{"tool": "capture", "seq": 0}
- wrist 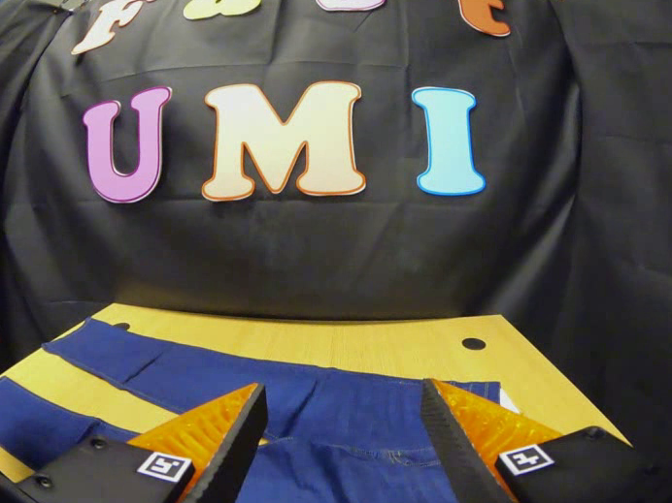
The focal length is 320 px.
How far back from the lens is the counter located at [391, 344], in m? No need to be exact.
0.59
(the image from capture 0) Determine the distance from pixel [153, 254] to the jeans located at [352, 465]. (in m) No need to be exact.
0.62
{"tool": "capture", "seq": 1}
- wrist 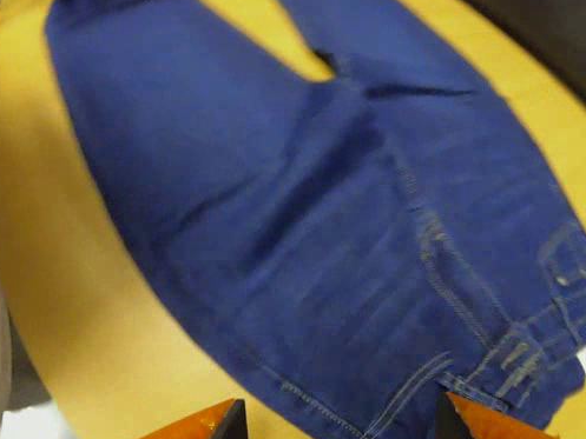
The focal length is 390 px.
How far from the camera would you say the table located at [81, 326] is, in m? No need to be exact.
0.21
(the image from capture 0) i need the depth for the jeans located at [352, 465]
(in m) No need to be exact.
0.29
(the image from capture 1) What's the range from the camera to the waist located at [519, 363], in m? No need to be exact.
0.23
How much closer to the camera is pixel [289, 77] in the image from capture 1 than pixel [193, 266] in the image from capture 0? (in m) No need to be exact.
0.32
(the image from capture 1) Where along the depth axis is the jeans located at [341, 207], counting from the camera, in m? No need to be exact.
0.26
